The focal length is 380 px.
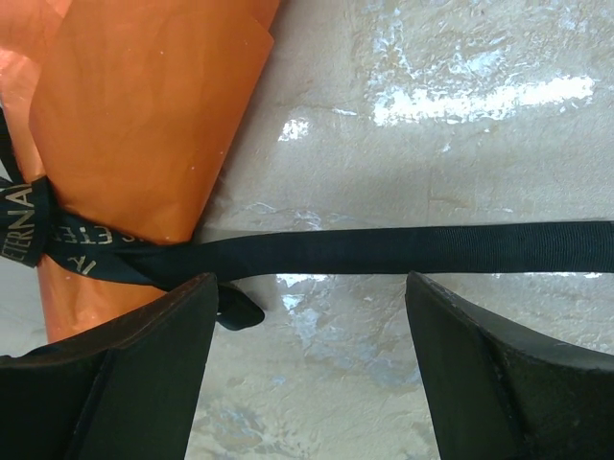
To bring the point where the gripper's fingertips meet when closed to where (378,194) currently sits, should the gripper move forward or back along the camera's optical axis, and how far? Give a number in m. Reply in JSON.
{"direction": "forward", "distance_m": 0.049}

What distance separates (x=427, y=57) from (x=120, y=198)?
0.163 m

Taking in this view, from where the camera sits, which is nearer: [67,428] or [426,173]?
[67,428]

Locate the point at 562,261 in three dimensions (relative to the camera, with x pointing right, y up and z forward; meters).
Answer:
(0.118, -0.012, 0.178)

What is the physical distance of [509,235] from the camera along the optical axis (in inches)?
7.20

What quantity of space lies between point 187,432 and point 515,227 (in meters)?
0.165

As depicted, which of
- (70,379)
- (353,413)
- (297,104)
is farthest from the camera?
(353,413)

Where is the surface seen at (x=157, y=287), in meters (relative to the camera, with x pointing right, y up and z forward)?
(-0.086, -0.028, 0.206)

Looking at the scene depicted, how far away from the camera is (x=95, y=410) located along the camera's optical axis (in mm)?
66

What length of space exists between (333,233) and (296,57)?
0.312 feet

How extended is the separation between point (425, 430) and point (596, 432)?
183 mm

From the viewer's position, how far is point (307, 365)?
0.230 meters

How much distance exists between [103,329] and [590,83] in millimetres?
207

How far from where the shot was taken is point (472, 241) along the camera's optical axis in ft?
0.617

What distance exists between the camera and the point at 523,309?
188 millimetres

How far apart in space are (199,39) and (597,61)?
16.9 centimetres

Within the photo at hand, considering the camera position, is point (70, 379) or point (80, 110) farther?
point (80, 110)

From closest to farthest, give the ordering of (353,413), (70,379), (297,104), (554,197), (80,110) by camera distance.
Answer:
1. (70,379)
2. (80,110)
3. (554,197)
4. (297,104)
5. (353,413)

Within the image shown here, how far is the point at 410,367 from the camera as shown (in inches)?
8.31

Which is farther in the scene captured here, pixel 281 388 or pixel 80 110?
pixel 281 388

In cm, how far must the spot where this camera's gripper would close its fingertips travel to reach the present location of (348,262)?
6.3

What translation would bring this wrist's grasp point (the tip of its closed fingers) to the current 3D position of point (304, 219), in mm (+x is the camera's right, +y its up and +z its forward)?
(-4, 27, 64)

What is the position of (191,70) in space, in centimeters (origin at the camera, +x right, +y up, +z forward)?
(-5.1, 6.8, 15.4)

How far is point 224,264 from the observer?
8.43 inches

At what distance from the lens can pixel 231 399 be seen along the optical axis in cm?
25.2

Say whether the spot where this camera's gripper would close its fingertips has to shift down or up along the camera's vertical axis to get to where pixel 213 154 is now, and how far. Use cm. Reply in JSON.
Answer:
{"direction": "up", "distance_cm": 5.8}

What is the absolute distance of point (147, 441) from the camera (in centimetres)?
8.6
